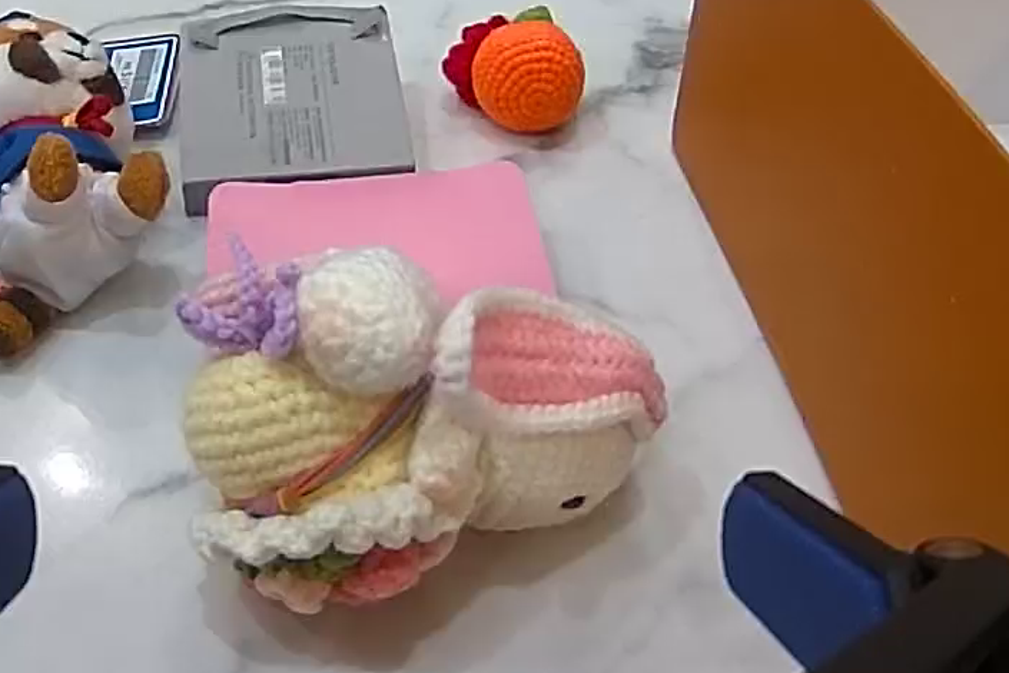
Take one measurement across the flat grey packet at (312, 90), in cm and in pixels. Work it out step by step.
Physical span ~ 8.2 cm
Endpoints: (177, 116), (399, 74)
Apparent span = sqrt((399 - 177)**2 + (116 - 74)**2) = 226 px
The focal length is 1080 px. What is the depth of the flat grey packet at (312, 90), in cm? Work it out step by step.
Depth = focal length * physical span / apparent span = 1080 * 8.2 / 226 = 39.2 cm
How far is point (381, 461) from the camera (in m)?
0.224
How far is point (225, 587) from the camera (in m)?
0.257
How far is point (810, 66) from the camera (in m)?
0.282
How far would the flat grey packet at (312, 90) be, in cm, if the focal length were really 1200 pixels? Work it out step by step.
Depth = focal length * physical span / apparent span = 1200 * 8.2 / 226 = 43.5 cm
